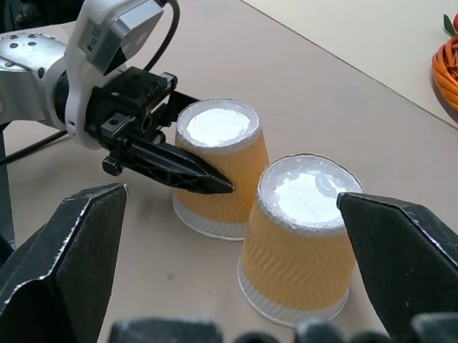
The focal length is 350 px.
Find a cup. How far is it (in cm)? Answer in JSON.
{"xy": [296, 263], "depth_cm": 17.8}
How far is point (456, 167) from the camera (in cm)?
29.2
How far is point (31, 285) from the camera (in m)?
0.06
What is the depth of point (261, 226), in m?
0.18
